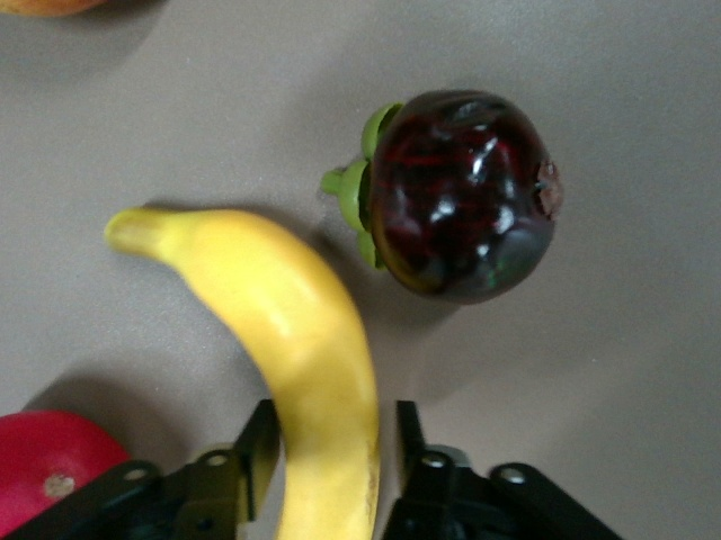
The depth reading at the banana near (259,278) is 139 mm.
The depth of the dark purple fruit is 112 mm.
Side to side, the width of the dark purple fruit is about 51 mm.
